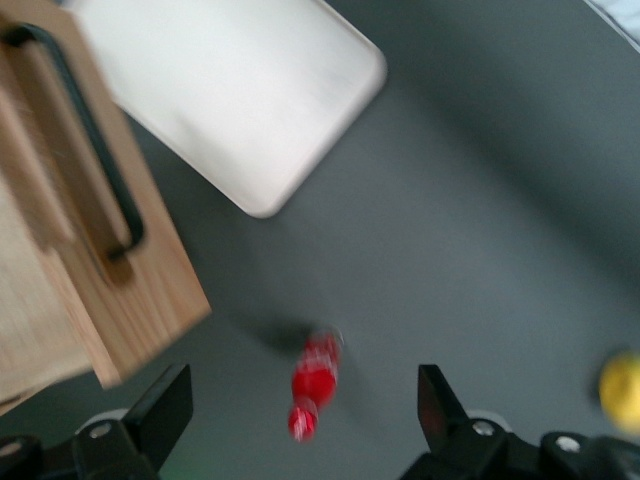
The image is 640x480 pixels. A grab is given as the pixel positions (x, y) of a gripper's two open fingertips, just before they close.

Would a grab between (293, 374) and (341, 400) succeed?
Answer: No

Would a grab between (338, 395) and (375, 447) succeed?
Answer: No

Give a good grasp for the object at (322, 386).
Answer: [[284, 396], [329, 410]]

